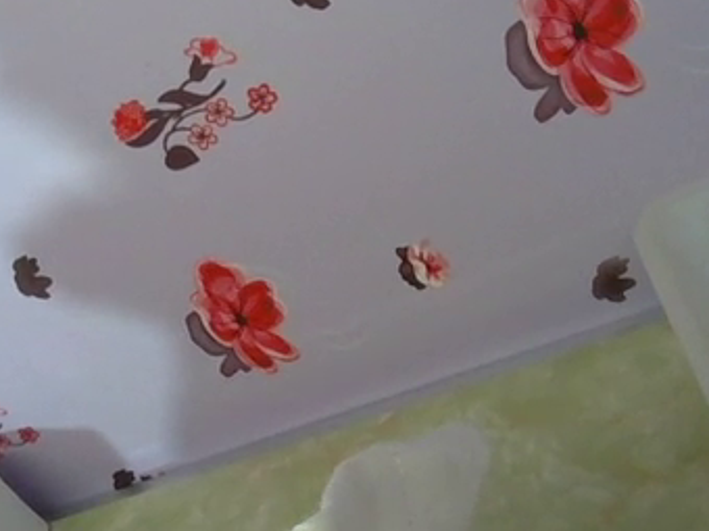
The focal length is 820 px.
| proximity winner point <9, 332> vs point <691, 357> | Point <691, 357> |
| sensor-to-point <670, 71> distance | 0.550 m |
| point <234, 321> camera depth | 0.670 m |
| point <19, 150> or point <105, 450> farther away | Point <105, 450> |
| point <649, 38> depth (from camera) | 0.539 m |
